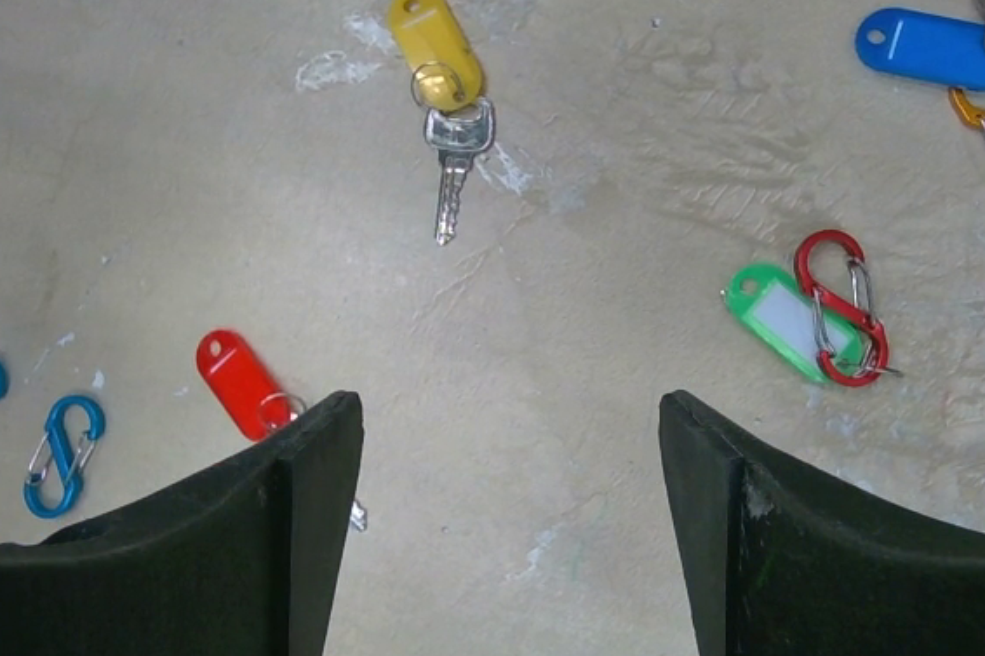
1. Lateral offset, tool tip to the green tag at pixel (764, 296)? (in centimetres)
About 8.4 centimetres to the right.
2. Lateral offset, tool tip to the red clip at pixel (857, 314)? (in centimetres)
About 11.1 centimetres to the right.
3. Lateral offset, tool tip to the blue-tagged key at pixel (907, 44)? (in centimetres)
About 12.7 centimetres to the right.
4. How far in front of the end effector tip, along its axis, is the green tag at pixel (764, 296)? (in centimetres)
Approx. 6.9 centimetres.
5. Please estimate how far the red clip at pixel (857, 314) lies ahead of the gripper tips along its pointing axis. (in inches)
About 2.3 inches along the axis.
